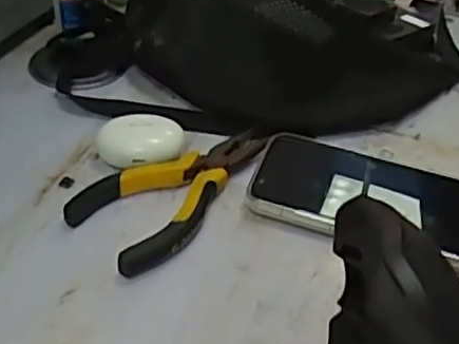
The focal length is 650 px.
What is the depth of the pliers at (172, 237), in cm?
42.2
